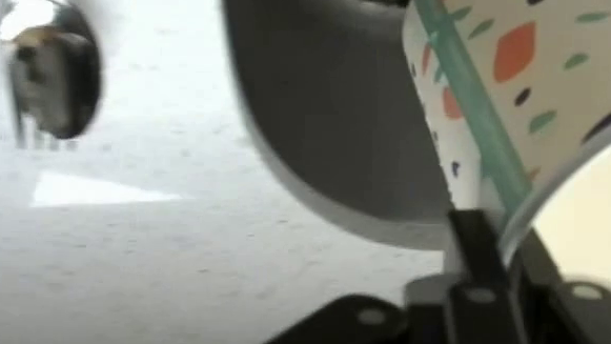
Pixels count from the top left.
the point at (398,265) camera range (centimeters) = 35.7
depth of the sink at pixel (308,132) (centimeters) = 37.5
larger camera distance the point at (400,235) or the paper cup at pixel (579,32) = point at (400,235)
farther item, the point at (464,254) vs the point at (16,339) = point at (16,339)
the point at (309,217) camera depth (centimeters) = 33.5
